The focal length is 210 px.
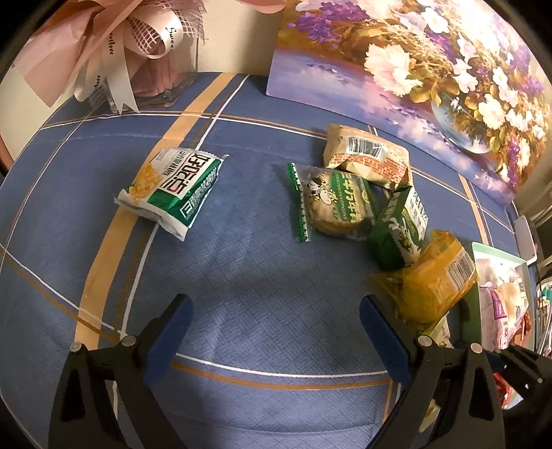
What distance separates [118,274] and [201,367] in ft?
0.277

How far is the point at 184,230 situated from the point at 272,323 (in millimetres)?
78

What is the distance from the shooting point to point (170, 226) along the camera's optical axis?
0.382 ft

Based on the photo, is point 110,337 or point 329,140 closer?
point 110,337

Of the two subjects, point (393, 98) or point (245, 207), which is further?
point (393, 98)

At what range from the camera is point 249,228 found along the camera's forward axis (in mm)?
149

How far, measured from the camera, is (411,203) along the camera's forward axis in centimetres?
14.0

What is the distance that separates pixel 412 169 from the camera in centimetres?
22.2

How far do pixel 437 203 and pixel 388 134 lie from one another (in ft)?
0.400

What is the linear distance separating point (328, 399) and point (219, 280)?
0.107m

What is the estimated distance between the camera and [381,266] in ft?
0.490

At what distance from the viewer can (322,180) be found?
15.1 cm

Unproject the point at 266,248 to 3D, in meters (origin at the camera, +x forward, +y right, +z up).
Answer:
(0.145, -0.006, -0.008)

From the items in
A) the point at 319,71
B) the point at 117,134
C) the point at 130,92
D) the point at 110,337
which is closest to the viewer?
the point at 110,337

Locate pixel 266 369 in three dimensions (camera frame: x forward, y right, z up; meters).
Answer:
(0.109, -0.005, -0.080)

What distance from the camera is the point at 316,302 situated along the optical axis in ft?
0.438

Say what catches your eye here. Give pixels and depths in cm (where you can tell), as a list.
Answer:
- flower painting (414, 69)
- tan packet (366, 155): 16.8 cm
- dark green packet (400, 228): 12.6 cm
- green cookie packet (331, 204): 14.5 cm
- blue plaid tablecloth (242, 259): 13.8 cm
- green-and-white packet (173, 187): 12.2 cm

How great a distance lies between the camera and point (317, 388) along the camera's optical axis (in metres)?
0.107
